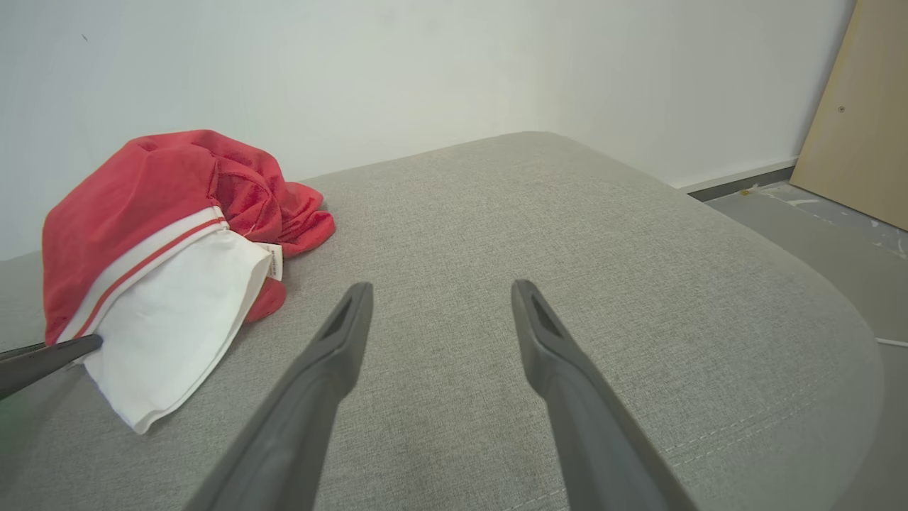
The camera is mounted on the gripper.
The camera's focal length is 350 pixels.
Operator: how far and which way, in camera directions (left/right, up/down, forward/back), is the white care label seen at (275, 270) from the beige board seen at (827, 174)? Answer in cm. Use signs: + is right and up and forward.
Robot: [-106, -26, -58]
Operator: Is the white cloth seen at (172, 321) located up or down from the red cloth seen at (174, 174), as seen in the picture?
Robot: down
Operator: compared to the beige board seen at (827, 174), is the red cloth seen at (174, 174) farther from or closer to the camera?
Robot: closer
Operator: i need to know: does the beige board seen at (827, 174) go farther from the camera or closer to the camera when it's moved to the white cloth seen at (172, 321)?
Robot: closer
